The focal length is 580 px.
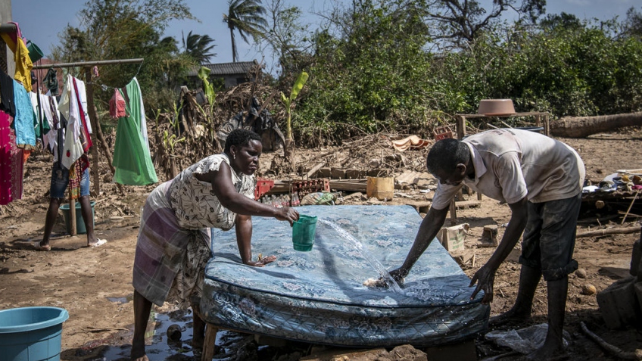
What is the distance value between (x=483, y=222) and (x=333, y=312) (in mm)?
4711

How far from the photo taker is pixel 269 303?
316cm

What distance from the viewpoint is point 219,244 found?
431cm

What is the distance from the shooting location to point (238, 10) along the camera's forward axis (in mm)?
33133

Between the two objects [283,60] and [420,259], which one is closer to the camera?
[420,259]

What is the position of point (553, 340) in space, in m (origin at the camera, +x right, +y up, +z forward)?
(1.28, -0.88, 3.23)

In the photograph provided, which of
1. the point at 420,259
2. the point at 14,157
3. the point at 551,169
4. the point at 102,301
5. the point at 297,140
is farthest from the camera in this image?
the point at 297,140

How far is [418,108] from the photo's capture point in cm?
1399

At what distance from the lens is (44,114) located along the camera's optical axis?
6.59m

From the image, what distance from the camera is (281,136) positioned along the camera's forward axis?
13.7 metres

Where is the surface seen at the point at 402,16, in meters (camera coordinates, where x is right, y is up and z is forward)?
(2.35, 4.75, 16.88)

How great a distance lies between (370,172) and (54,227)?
5.22m

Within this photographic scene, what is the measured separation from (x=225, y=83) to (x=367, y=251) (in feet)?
95.4

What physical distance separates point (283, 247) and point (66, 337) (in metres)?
1.75

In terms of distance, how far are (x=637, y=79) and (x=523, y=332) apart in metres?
15.2

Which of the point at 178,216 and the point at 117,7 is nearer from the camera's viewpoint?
the point at 178,216

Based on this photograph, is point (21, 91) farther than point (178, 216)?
Yes

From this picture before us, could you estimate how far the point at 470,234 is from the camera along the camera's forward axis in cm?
674

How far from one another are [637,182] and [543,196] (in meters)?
3.99

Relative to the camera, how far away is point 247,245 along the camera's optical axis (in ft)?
12.3

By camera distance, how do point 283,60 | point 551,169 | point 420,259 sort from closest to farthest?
point 551,169
point 420,259
point 283,60

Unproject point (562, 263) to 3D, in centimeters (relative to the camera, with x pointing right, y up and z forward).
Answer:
(134, -46, 327)

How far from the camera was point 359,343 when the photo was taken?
319 centimetres
